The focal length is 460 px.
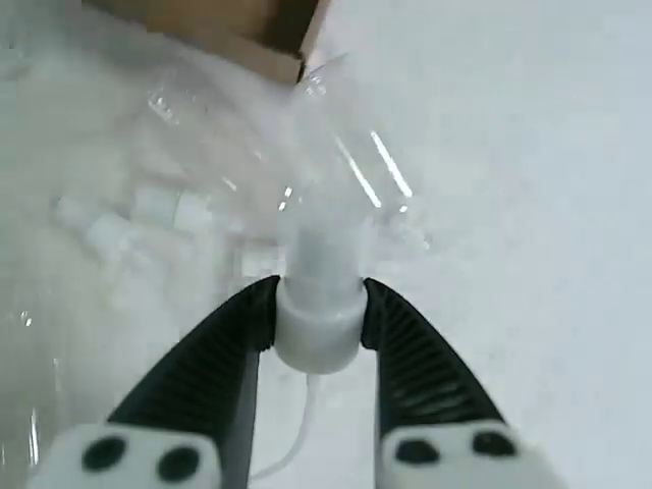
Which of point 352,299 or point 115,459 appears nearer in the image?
point 115,459

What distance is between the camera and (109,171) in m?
0.259

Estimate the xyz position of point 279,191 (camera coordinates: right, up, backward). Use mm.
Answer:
(-32, 32, -271)

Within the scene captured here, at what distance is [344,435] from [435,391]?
208mm

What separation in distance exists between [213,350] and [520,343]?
0.239 m

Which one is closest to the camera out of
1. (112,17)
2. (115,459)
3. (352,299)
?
(115,459)

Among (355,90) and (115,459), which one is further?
(355,90)

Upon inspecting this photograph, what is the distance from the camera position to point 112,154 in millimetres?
259

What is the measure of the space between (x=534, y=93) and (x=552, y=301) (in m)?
0.131

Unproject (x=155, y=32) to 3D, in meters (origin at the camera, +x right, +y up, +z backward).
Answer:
(-0.100, 0.119, -0.258)

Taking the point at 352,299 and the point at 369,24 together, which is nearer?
the point at 352,299

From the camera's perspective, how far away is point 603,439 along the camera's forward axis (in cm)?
30.0

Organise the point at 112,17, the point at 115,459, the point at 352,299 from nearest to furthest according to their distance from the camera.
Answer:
1. the point at 115,459
2. the point at 352,299
3. the point at 112,17

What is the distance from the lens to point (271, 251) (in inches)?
10.65

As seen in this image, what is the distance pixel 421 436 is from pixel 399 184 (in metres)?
0.214

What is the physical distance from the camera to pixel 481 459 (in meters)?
0.073

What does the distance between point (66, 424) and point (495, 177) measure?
0.954 ft

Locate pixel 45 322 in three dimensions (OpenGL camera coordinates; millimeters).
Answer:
(-161, -43, -257)

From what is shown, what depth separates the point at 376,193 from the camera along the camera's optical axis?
0.278 meters

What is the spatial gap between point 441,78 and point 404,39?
0.032m

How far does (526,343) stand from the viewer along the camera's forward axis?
11.48 inches

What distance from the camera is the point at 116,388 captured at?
0.264 metres

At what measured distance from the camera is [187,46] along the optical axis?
261 millimetres
